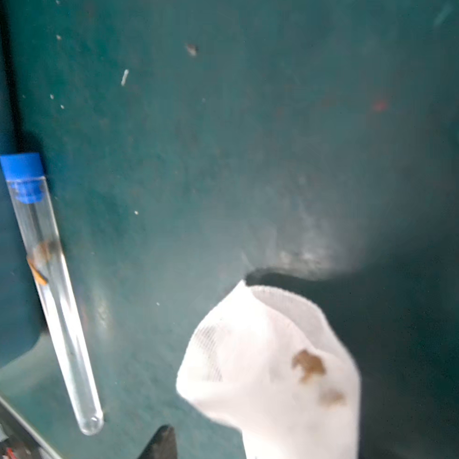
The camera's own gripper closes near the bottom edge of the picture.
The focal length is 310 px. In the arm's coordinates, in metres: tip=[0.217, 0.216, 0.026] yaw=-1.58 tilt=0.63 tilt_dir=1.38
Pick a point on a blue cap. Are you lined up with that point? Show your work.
Blue cap: at (23, 166)
Spot straight below the gripper: (285, 410)
Offset right in the image ≈ -0.131 m
Offset up in the image ≈ 0.072 m
Image right, in the arm's axes = (cos(yaw), sin(yaw)) = (cos(-1.58), sin(-1.58)) = (-0.009, -1.000)
Image up, in the arm's axes = (-sin(yaw), cos(yaw)) = (1.000, -0.009)
Move = offset right × image right + offset up × image up = -0.131 × (-0.009, -1.000) + 0.072 × (1.000, -0.009) = (0.073, 0.130) m
Goal = tip + move = (0.217, 0.216) + (0.073, 0.130) = (0.290, 0.346) m
Length of the move = √(0.073² + 0.130²) = 0.149 m
Lined up (within 0.02 m)? 0.149 ≥ 0.02, so no
